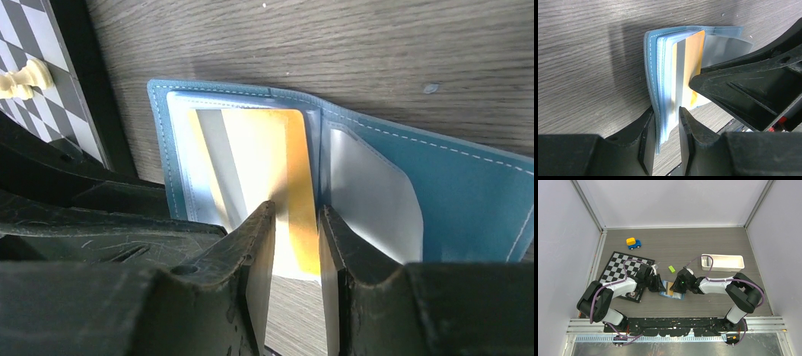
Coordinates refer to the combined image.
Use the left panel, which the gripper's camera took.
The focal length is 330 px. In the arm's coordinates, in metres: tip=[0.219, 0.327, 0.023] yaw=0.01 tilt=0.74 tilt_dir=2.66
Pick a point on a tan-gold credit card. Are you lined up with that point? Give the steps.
Tan-gold credit card: pixel (272, 157)
Going straight down, the gripper lands at: (295, 212)
Offset right in the picture ≈ -0.011 m
Offset up in the picture ≈ 0.025 m
Picture right, in the arm's axes = (cos(yaw), sin(yaw)) = (cos(0.01), sin(0.01)) = (1.000, 0.010)
Picture up, in the arm's axes = (-sin(yaw), cos(yaw)) = (-0.010, 1.000)
Move = offset right * picture right + offset up * picture up = -0.011 * (1.000, 0.010) + 0.025 * (-0.010, 1.000) = (-0.011, 0.025) m
Goal = tip + move = (0.219, 0.327) + (-0.011, 0.025) = (0.208, 0.352) m
Length of the move = sqrt((-0.011)^2 + 0.025^2) = 0.027 m
Lined up (within 0.02 m)? 0.027 >= 0.02, so no
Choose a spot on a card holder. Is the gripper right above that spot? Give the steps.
Card holder: pixel (466, 189)
Going straight down, the gripper lands at: (295, 212)
Offset right in the picture ≈ 0.062 m
Offset up in the picture ≈ 0.034 m
Picture right, in the arm's axes = (cos(yaw), sin(yaw)) = (cos(0.01), sin(0.01)) = (1.000, 0.010)
Picture up, in the arm's axes = (-sin(yaw), cos(yaw)) = (-0.010, 1.000)
Move = offset right * picture right + offset up * picture up = 0.062 * (1.000, 0.010) + 0.034 * (-0.010, 1.000) = (0.062, 0.035) m
Goal = tip + move = (0.219, 0.327) + (0.062, 0.035) = (0.281, 0.362) m
Length of the move = sqrt(0.062^2 + 0.035^2) = 0.071 m
Lined up (within 0.02 m)? 0.071 >= 0.02, so no
